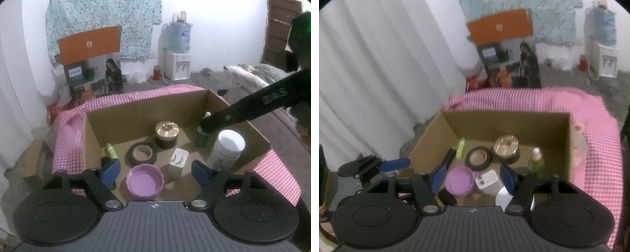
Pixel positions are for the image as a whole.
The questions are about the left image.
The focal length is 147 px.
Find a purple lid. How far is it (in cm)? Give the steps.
Position in the image: (144, 181)
Edges: (125, 181), (164, 182)
Size in pixels = √((164 - 125)² + (182 - 181)²) = 39 px
True size ≈ 7.2 cm
Depth = focal length · true size / size in pixels = 147 · 7.2 / 39 = 27.1 cm
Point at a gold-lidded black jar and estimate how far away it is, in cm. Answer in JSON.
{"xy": [166, 133], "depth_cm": 32.5}
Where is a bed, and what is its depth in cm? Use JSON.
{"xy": [262, 76], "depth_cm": 63.8}
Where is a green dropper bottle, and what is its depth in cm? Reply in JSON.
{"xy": [201, 136], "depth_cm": 32.0}
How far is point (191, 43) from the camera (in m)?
1.678
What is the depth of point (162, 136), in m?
0.322
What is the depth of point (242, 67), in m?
0.713
